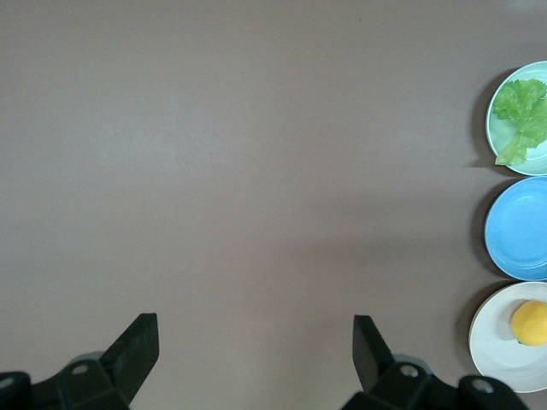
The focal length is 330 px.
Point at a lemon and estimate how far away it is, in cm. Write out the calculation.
Location: (531, 323)
Opposite edges: (528, 301), (528, 345)
Size in the image = 345 − 301 = 44 px
True size ≈ 8.1 cm
Distance from the camera = focal length × true size / size in the image = 330 × 8.1 / 44 = 60.8 cm
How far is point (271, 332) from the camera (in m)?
0.652
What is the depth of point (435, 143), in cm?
60.9
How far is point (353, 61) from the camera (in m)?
0.589
